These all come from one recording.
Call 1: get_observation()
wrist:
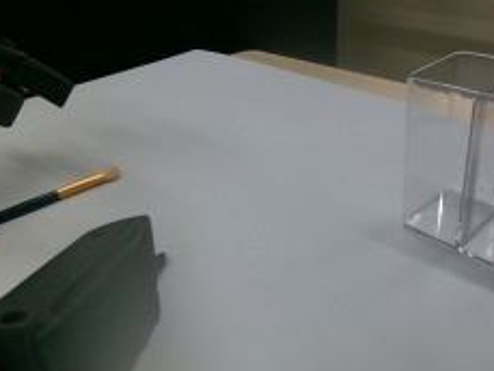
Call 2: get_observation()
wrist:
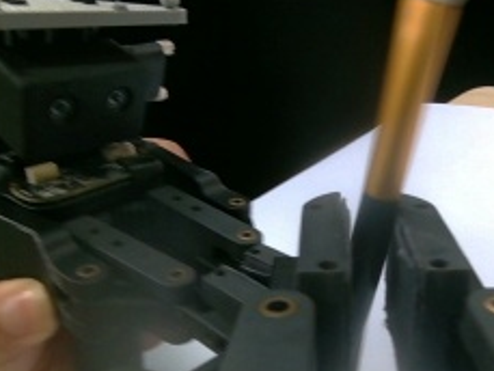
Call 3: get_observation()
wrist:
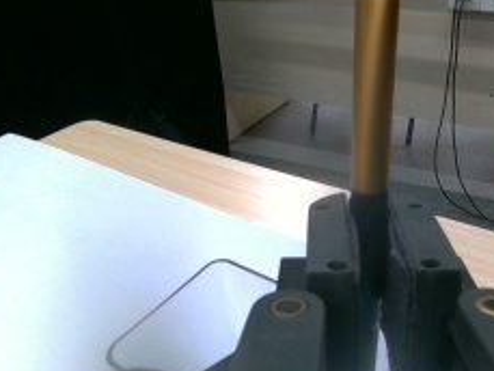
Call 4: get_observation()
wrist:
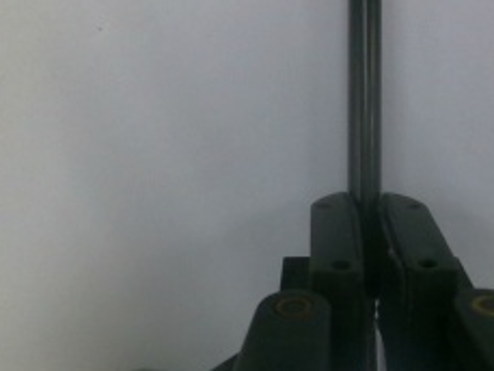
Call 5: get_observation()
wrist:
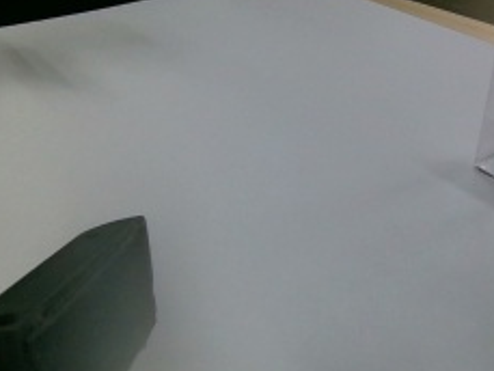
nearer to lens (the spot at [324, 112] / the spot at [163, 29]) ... the spot at [324, 112]
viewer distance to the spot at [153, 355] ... 20.0 centimeters
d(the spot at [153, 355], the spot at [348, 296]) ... 8.7 centimeters
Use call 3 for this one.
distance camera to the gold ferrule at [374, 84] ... 7.6 centimeters
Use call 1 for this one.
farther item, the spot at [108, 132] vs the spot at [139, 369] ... the spot at [108, 132]
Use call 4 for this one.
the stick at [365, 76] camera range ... 10.1 centimeters
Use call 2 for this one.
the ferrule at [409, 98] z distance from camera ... 6.5 centimeters
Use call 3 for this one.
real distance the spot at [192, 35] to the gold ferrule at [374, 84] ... 134.2 centimeters
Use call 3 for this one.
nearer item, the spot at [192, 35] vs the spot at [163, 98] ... the spot at [192, 35]
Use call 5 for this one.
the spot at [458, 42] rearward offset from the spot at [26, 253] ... 17.1 centimeters
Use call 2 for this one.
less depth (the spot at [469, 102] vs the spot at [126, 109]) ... the spot at [126, 109]
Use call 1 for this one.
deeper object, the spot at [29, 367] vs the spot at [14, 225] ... the spot at [14, 225]
